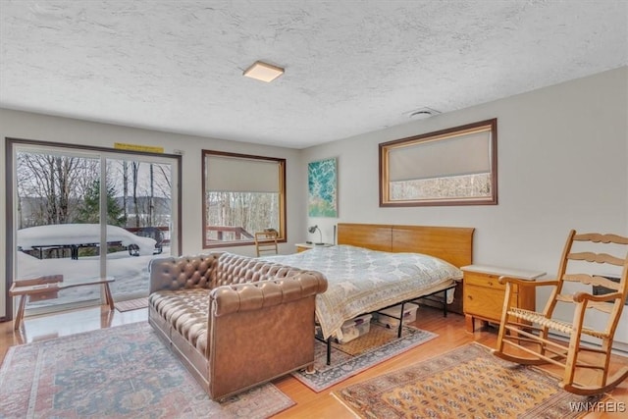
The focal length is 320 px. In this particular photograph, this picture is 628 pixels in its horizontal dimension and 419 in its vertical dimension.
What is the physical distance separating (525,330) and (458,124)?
2492 mm

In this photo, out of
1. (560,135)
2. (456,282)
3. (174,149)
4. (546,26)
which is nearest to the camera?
(546,26)

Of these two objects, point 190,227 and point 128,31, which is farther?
point 190,227

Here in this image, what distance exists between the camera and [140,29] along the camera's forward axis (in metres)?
2.21

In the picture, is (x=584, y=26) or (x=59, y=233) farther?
(x=59, y=233)

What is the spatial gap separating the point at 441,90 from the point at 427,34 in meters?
1.22

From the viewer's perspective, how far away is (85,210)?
4.45 meters

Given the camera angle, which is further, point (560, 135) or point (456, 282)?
point (456, 282)

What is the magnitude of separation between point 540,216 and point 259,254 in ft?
14.1

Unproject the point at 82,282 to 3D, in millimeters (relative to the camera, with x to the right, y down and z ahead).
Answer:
(-2854, 897, 3945)

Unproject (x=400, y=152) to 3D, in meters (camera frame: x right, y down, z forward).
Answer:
(1.31, -0.86, 4.84)

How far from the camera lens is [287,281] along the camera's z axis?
2.40 m

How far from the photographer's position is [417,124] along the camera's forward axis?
15.0 ft

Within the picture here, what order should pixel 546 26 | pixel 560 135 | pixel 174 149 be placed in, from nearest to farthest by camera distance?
pixel 546 26 → pixel 560 135 → pixel 174 149

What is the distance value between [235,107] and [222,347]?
282 centimetres

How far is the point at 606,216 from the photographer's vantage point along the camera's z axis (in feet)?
9.68

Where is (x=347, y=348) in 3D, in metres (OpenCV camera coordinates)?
(0.32, 1.31, 3.00)

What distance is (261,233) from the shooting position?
5.94m

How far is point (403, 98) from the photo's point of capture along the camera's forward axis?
3648 mm

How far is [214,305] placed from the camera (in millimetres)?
2082

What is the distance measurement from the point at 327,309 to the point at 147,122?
144 inches

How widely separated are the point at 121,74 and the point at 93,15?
37.1 inches

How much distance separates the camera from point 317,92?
345cm
